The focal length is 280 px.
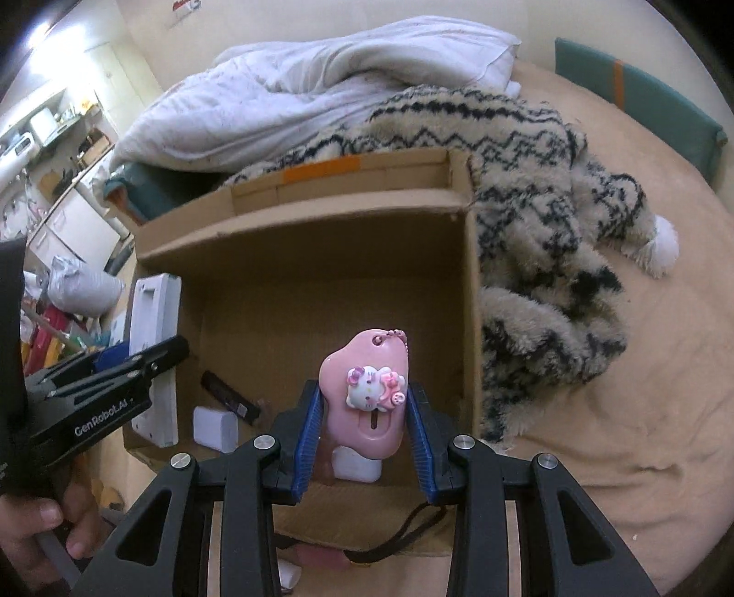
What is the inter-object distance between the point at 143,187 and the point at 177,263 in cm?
36.7

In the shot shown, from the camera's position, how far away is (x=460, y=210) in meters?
0.13

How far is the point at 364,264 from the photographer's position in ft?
0.71

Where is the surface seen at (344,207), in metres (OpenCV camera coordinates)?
(-0.011, -0.062, 0.150)

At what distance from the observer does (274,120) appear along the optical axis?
40.0 cm

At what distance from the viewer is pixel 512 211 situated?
21.0cm

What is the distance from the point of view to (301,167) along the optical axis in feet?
1.00

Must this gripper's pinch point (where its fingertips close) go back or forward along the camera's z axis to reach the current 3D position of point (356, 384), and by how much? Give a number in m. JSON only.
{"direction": "back", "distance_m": 0.026}

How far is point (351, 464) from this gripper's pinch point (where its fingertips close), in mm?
104

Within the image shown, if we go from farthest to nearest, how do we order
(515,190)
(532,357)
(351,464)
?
(515,190) → (351,464) → (532,357)

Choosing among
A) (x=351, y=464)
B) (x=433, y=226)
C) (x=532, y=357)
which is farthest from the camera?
(x=351, y=464)

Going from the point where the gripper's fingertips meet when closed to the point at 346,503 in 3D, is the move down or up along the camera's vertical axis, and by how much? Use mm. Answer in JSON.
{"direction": "down", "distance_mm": 92}

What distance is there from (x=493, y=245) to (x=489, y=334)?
0.08 metres

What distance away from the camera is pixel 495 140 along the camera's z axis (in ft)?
0.87

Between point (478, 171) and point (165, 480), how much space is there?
0.19 m

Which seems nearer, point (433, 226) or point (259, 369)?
point (433, 226)

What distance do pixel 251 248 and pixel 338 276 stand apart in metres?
0.08

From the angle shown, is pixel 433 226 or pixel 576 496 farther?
pixel 433 226

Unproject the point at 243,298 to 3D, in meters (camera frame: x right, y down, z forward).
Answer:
(-0.126, -0.021, 0.276)

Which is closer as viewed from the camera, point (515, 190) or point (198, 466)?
point (198, 466)

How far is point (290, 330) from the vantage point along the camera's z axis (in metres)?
0.26

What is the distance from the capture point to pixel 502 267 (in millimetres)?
212

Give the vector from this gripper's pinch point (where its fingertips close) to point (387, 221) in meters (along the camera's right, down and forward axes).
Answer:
(0.011, -0.090, 0.019)

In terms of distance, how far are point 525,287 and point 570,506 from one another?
0.646 feet

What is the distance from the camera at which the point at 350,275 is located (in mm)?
240

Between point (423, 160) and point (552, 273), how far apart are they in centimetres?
18.2

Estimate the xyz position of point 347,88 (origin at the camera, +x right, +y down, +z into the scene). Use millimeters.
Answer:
(-36, -474, 437)
